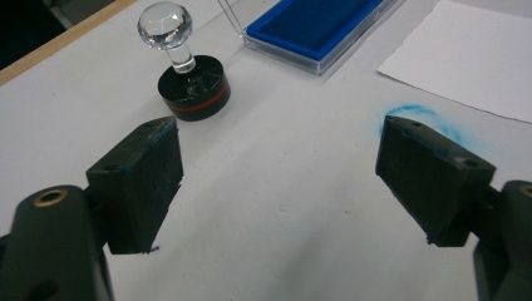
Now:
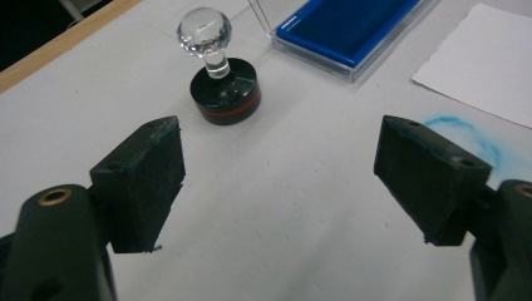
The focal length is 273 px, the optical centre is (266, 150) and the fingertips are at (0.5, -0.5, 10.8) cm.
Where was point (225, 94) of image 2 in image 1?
[192, 89]
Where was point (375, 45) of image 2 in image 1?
[342, 39]
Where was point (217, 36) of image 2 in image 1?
[176, 26]
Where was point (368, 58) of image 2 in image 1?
[334, 52]
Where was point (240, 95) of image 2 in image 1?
[206, 90]
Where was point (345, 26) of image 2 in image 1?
[313, 23]
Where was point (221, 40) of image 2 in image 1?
[181, 30]
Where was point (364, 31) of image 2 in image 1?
[331, 27]
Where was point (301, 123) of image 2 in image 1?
[268, 116]
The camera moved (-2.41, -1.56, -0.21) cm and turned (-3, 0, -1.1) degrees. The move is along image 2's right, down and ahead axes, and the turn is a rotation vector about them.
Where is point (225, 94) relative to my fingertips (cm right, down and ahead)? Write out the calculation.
Same point in image 1: (192, 89)
Lens distortion: small
With the camera's turn undone = (192, 89) rotated by (3, 0, 1.1) degrees = (192, 72)
Shift in x = 192 - 225 = -33 px
Pixels from centre = 192 - 266 = -74 px
Depth = (focal length * move right - pixels from centre * move ahead) / shift = (273 * (-2.41) - (-74) * (-0.21)) / (-33) = (-657.93 - 15.54) / (-33) = -673.47 / (-33) = 20.4 cm
Right of the camera = (x - centre x) * depth / focal length = (225 - 266) * 20.4 / 273 = -3.1 cm
Down from the camera = (y - centre y) * depth / focal length = (94 - 150) * 20.4 / 273 = -4.2 cm
From the fingertips = (right, down, depth) - fingertips = (-3.1, -4.2, 20.4) - (0.5, -0.5, 10.8) = (-3.6, -3.7, 9.6) cm
Between the fingers? no
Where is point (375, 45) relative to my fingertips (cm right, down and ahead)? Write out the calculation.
Same point in image 1: (342, 39)
Lens distortion: small
With the camera's turn undone = (342, 39) rotated by (3, 0, 1.1) degrees = (346, 23)
Shift in x = 346 - 375 = -29 px
Pixels from centre = 346 - 266 = 80 px
Depth = (focal length * move right - pixels from centre * move ahead) / shift = (273 * (-2.41) - 80 * (-0.21)) / (-29) = (-657.93 - (-16.8)) / (-29) = -641.13 / (-29) = 22.1 cm
Right of the camera = (x - centre x) * depth / focal length = (375 - 266) * 22.1 / 273 = 8.8 cm
Down from the camera = (y - centre y) * depth / focal length = (45 - 150) * 22.1 / 273 = -8.5 cm
From the fingertips = (right, down, depth) - fingertips = (8.8, -8.5, 22.1) - (0.5, -0.5, 10.8) = (8.3, -8.0, 11.3) cm
Between the fingers? no
